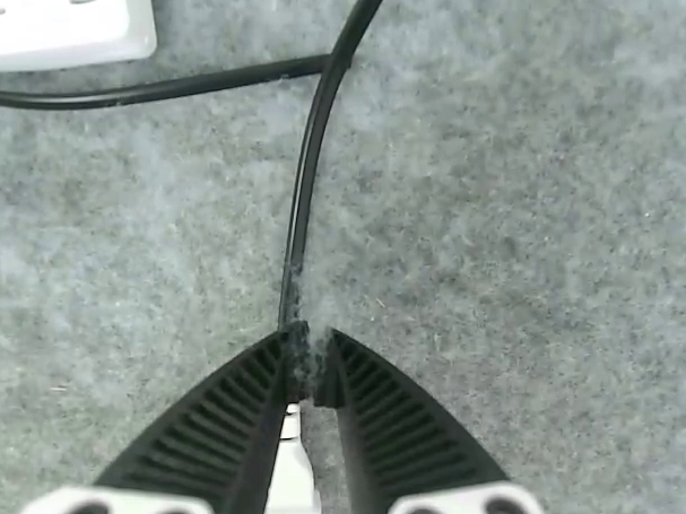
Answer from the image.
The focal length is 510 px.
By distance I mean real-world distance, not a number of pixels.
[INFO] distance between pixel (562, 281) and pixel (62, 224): 15 centimeters
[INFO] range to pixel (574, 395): 16 centimeters
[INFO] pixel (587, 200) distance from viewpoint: 15 centimeters
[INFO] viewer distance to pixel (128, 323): 15 centimeters
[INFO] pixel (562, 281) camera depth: 15 centimeters
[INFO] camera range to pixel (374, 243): 15 centimeters
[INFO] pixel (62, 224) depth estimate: 14 centimeters
